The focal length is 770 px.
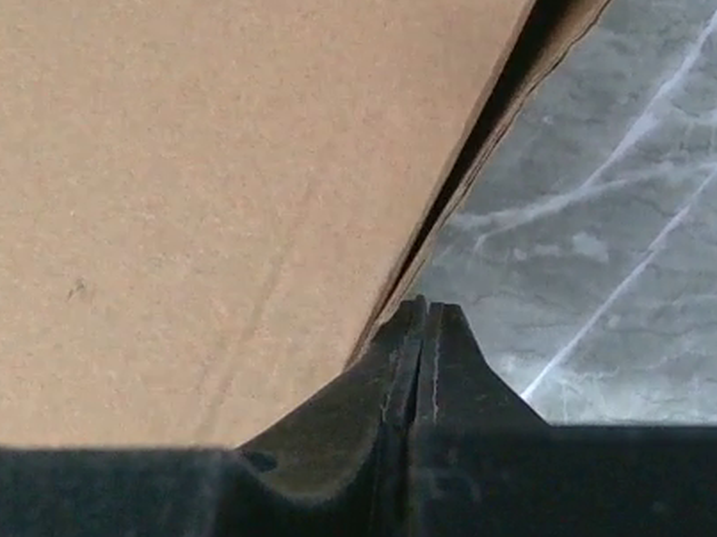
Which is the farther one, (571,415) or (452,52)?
(571,415)

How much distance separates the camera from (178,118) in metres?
0.151

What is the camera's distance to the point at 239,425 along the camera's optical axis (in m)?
0.165

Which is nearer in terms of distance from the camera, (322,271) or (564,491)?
(564,491)

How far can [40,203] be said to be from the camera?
16.0 cm

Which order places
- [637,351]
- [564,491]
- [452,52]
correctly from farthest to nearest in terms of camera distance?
1. [637,351]
2. [452,52]
3. [564,491]

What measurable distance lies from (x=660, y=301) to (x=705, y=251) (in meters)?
0.015

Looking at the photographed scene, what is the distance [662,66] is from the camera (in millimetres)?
156

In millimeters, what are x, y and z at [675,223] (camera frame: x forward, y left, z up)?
(165, -71, 10)

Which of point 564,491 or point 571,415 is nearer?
point 564,491

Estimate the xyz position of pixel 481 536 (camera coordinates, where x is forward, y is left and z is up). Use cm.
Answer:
(3.1, -0.5, -1.1)

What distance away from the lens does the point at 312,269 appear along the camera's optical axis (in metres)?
0.154

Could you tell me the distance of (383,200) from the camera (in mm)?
148

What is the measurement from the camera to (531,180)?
0.169 meters

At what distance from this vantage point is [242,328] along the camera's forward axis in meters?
0.159

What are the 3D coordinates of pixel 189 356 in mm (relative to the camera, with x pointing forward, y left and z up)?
(163, 33, -17)

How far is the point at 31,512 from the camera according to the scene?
0.114 ft

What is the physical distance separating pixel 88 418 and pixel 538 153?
0.110 metres

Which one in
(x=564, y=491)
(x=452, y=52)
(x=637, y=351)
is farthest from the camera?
(x=637, y=351)

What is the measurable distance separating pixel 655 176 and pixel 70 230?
0.401 ft

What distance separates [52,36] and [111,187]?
0.099 ft

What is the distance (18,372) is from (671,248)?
141mm
